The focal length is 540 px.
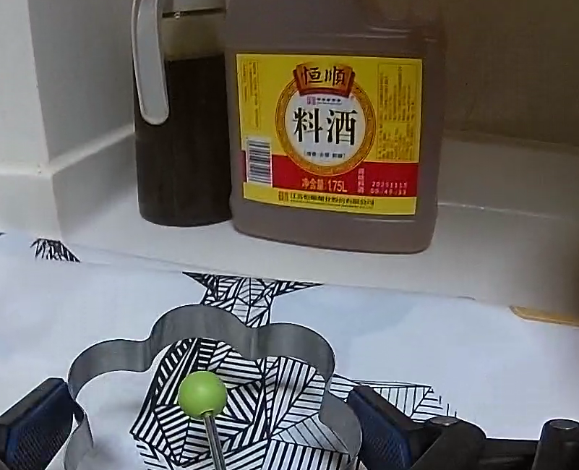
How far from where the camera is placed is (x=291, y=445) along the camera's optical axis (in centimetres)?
17.3

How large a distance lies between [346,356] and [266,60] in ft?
0.60

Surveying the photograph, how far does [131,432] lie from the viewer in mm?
181

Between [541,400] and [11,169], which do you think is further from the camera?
[11,169]

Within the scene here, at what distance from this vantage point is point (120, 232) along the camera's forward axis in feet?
1.22

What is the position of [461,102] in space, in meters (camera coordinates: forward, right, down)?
(0.390, 0.132, -0.100)

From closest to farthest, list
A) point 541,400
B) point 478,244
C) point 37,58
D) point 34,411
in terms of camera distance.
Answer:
point 34,411 < point 541,400 < point 37,58 < point 478,244

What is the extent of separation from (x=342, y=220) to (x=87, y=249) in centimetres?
15.8

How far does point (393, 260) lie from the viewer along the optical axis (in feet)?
1.09

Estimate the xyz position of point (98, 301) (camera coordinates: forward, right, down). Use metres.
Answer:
(0.249, -0.092, 0.032)

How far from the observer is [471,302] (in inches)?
9.01

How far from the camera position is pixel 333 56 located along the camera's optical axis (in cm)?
29.5

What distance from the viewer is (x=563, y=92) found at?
367mm

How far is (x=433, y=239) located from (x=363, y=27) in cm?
14.8

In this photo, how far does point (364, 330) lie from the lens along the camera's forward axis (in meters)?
0.22

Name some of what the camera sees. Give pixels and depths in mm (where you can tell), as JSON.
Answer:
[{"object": "yellow-capped jug", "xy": [335, 69], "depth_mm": 297}, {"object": "dark sauce bottle", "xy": [183, 97], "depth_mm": 335}, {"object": "green-knobbed handle", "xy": [202, 395], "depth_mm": 129}, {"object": "flower-shaped metal ring", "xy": [309, 359]}]

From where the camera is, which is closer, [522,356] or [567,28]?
[522,356]

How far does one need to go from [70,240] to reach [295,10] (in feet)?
0.70
